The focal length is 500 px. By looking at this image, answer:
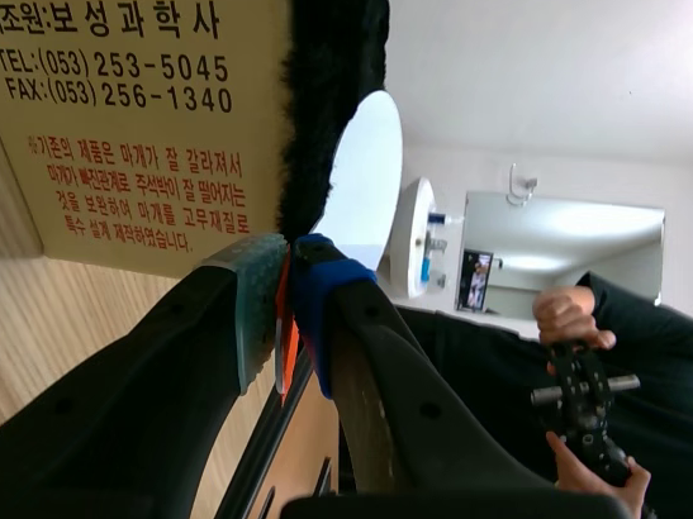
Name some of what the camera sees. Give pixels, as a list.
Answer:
- white round disc [365, 180]

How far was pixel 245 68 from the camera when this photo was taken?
0.364 feet

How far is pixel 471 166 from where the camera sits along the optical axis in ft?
7.707

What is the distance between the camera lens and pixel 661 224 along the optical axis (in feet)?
7.045

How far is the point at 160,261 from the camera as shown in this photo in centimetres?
15.4

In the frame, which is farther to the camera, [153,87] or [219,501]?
[219,501]

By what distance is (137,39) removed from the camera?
11.5 centimetres

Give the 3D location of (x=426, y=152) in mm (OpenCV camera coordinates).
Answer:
(387, -521, 2400)

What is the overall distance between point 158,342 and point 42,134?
103 mm

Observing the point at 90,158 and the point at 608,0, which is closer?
the point at 90,158

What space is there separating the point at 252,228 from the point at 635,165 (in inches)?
95.36

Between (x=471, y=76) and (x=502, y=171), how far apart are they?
2.320 ft

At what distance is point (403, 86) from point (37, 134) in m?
1.851

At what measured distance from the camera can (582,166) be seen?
7.258ft

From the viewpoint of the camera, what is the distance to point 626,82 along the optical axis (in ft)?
5.155

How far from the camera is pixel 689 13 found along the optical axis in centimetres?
122.8

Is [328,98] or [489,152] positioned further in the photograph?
[489,152]

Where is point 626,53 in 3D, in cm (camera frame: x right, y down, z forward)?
(82.2, -60.5, 143.4)
